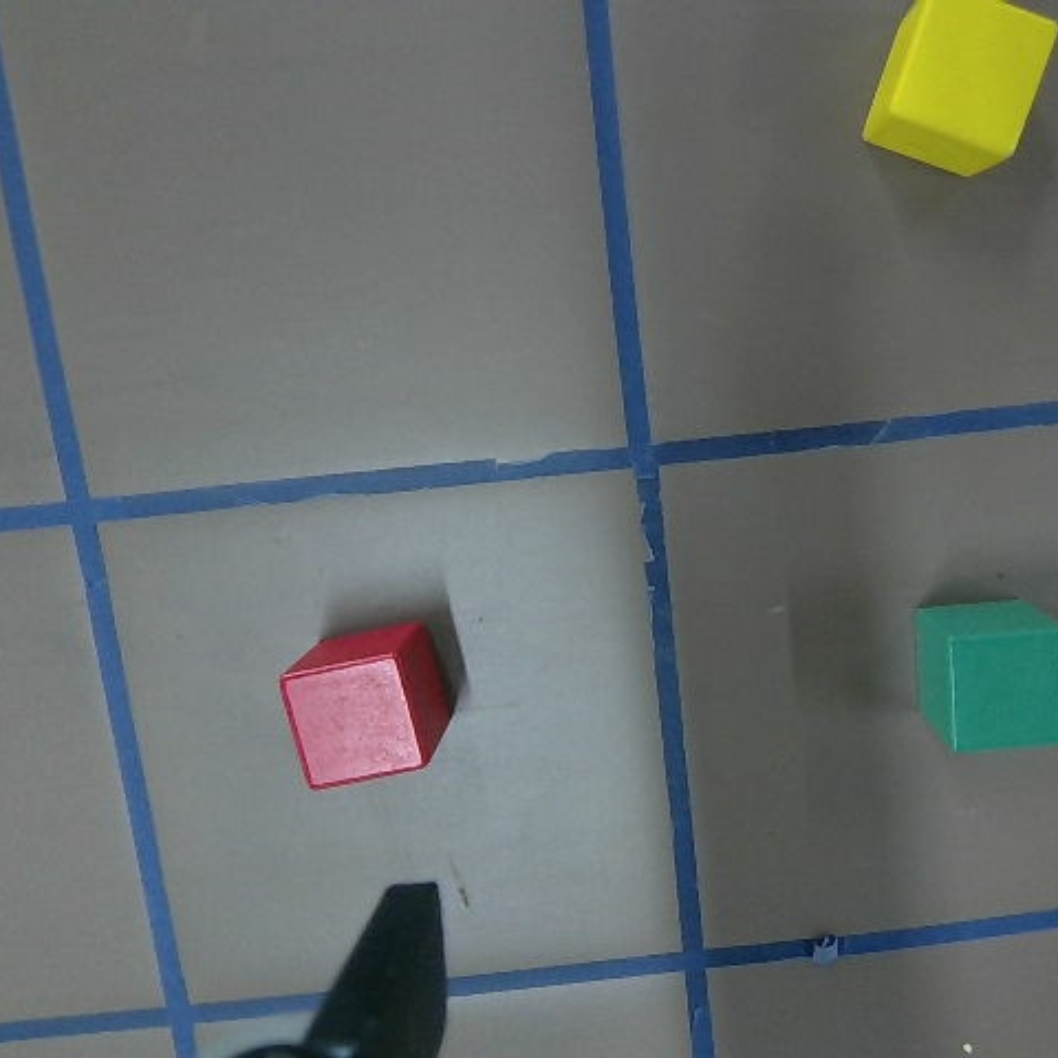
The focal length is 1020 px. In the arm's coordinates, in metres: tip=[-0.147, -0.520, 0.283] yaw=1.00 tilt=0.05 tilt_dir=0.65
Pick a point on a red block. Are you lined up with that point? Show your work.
Red block: at (364, 695)
Spot straight below the gripper: (672, 579)
Gap right in the picture ≈ -0.123 m
Gap up in the picture ≈ -0.033 m
Picture right, in the arm's axes = (cos(yaw), sin(yaw)) = (cos(1.00), sin(1.00)) = (0.540, 0.841)
Picture up, in the arm's axes = (-sin(yaw), cos(yaw)) = (-0.841, 0.540)
Move = gap right · picture right + gap up · picture up = -0.123 · (0.540, 0.841) + (-0.033) · (-0.841, 0.540) = (-0.039, -0.121) m
Goal = tip + move = (-0.147, -0.520) + (-0.039, -0.121) = (-0.186, -0.641) m
Length of the move = √((-0.039)² + (-0.121)²) = 0.127 m
Lined up (within 0.02 m)? 0.127 ≥ 0.02, so no
